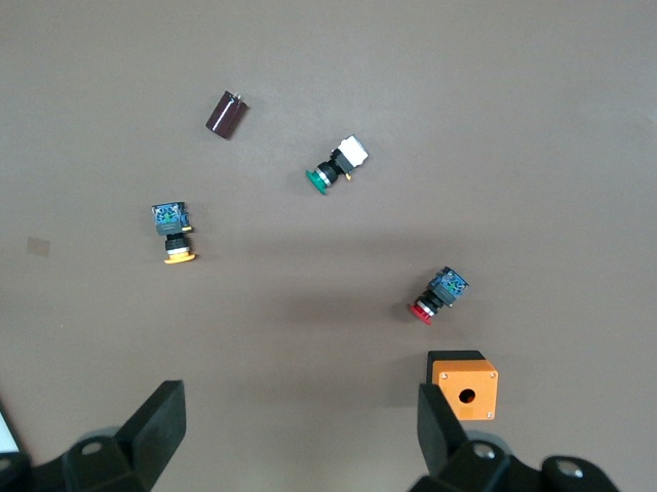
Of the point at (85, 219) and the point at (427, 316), the point at (427, 316) is higher.
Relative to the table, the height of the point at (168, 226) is 2.9 cm.
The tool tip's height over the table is 38.4 cm.
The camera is 53.3 cm above the table.
